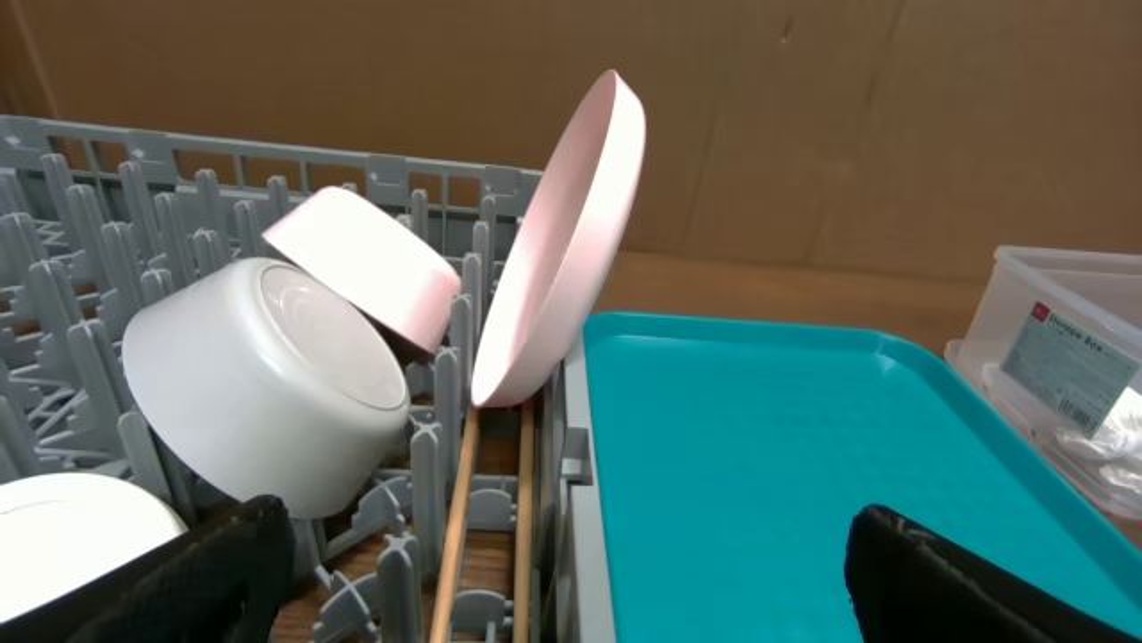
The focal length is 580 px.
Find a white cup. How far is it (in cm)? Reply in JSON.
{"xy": [263, 368], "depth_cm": 20.1}
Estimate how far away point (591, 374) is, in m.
0.412
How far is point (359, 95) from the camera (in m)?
0.530
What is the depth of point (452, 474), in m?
0.291
